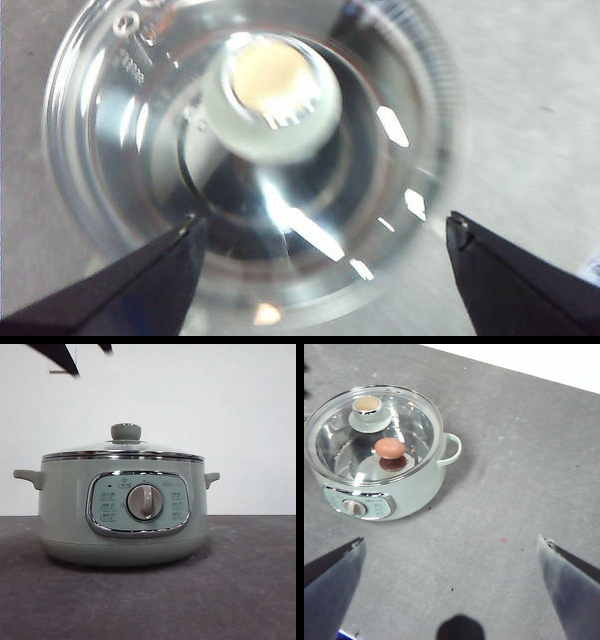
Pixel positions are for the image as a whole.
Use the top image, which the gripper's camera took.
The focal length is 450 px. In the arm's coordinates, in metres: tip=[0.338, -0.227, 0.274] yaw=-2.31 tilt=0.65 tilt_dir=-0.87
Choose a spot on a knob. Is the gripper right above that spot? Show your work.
Knob: at (271, 95)
Spot straight below the gripper: (298, 256)
Offset right in the image ≈ -0.019 m
Offset up in the image ≈ 0.070 m
Image right, in the arm's axes = (cos(yaw), sin(yaw)) = (cos(-2.31), sin(-2.31)) = (-0.674, -0.739)
Image up, in the arm's axes = (-sin(yaw), cos(yaw)) = (0.739, -0.674)
Move = offset right * image right + offset up * image up = -0.019 * (-0.674, -0.739) + 0.070 * (0.739, -0.674) = (0.065, -0.033) m
New position = tip + move = (0.338, -0.227) + (0.065, -0.033) = (0.403, -0.260) m
Length of the move = sqrt(0.065^2 + (-0.033)^2) = 0.073 m
Lined up (within 0.02 m)? 0.073 >= 0.02, so no
